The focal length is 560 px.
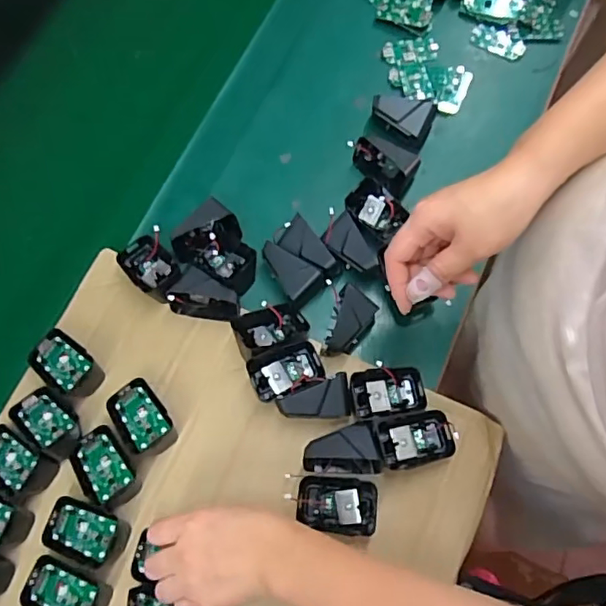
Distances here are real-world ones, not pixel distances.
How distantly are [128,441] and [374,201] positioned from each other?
33.1 cm

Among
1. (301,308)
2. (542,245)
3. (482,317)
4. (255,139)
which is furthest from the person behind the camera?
(255,139)

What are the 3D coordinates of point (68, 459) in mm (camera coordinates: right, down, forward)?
(-215, 144, 513)

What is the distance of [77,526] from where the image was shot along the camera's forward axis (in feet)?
1.573

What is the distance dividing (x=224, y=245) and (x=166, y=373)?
14.1 centimetres

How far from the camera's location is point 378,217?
576 mm

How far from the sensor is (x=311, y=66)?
65.8cm

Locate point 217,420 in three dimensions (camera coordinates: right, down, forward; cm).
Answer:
(-8.0, 11.1, 52.8)

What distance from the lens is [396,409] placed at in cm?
51.7

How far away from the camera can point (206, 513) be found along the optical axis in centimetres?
41.4

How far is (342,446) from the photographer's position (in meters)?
0.482

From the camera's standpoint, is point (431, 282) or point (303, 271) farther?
point (303, 271)

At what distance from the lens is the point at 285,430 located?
52.2 centimetres

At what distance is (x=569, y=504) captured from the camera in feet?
1.469

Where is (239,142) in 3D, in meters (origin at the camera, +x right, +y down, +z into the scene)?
(-0.070, -0.177, 0.617)

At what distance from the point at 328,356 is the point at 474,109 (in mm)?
340

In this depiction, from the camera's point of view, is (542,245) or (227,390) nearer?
(542,245)

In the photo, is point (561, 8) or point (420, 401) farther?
point (561, 8)

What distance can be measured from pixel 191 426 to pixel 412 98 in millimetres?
427

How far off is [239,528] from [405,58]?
543 millimetres

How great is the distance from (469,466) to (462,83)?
0.430 m

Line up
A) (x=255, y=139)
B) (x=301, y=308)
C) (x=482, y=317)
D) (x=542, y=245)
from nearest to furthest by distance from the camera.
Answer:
(x=542, y=245)
(x=482, y=317)
(x=301, y=308)
(x=255, y=139)

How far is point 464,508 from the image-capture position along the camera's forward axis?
0.496m
